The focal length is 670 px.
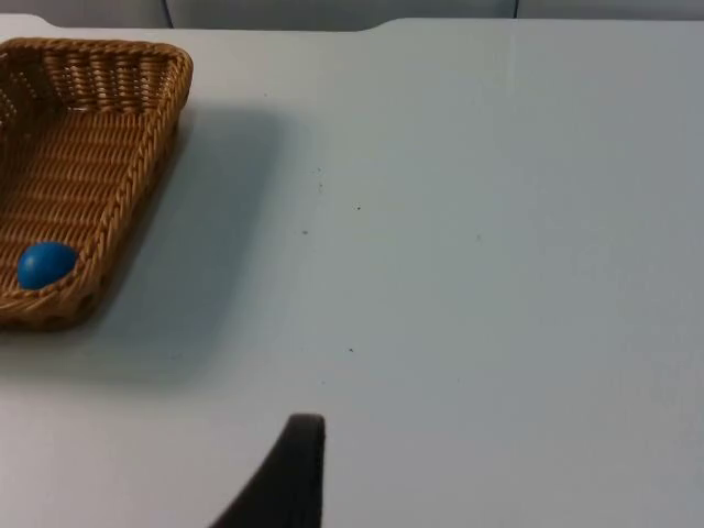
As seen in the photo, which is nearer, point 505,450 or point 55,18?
point 505,450

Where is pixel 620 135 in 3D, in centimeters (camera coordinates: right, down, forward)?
(23.2, -12.7, 58.2)

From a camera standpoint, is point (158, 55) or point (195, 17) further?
point (195, 17)

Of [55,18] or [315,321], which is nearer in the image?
[315,321]

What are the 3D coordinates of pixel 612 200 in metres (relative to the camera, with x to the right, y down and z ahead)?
(0.205, -0.065, 0.530)

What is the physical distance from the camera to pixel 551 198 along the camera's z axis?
21.07 inches

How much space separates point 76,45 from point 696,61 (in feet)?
1.896

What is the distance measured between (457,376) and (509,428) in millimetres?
46

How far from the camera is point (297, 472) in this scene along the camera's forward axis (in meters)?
0.093

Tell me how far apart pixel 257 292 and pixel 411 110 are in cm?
24.7

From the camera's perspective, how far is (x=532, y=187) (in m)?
0.545

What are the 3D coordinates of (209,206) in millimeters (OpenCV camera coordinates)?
(-116, -63, 548)

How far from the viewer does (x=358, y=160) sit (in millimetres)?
578

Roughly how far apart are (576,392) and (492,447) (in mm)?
68

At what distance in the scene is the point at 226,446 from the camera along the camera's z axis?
0.409 metres

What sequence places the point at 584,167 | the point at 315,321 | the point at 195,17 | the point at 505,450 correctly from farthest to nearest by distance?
1. the point at 195,17
2. the point at 584,167
3. the point at 315,321
4. the point at 505,450

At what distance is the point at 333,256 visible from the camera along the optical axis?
0.506m

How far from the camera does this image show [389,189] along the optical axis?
21.72 inches

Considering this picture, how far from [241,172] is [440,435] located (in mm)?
292

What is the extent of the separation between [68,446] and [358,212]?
0.266 metres

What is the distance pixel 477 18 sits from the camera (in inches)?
29.58

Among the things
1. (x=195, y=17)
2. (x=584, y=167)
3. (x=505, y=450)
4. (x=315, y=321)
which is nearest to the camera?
(x=505, y=450)

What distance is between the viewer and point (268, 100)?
0.641 meters
